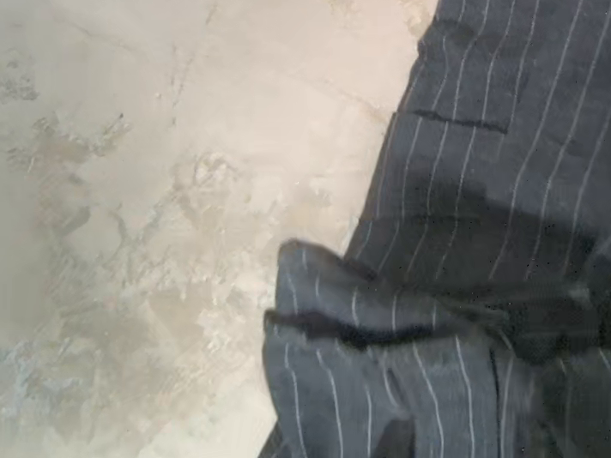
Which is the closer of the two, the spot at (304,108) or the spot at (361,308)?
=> The spot at (361,308).
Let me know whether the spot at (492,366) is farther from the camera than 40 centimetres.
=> No.
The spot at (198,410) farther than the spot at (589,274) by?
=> 10 centimetres.
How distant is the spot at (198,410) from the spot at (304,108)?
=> 13 centimetres.
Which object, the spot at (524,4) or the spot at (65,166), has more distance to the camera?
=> The spot at (65,166).
